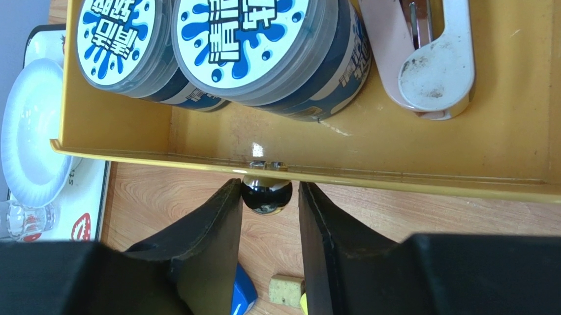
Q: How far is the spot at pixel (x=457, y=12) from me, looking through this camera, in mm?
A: ~114 mm.
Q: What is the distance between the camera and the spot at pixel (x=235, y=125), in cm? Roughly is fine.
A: ~20 cm.
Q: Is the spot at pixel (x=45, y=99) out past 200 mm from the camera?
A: Yes.
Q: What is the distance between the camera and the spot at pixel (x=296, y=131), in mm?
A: ~175 mm.
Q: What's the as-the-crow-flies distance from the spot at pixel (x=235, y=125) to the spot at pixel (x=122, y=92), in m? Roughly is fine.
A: ~0.07 m.
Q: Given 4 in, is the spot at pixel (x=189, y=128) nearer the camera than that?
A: No.
